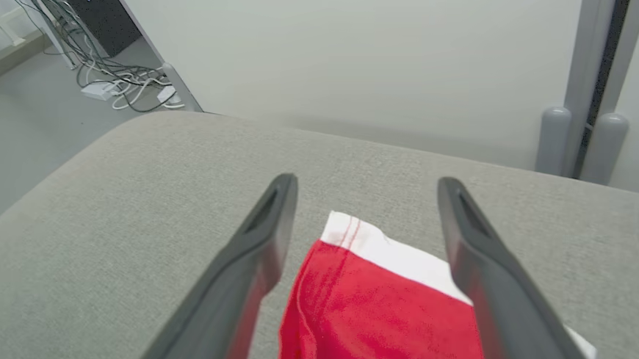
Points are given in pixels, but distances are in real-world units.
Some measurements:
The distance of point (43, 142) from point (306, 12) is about 141.7 cm.
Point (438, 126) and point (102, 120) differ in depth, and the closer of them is point (438, 126).
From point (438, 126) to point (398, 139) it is 10.7 cm.
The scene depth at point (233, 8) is 73.4 cm.
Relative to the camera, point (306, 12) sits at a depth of 63.0 cm.
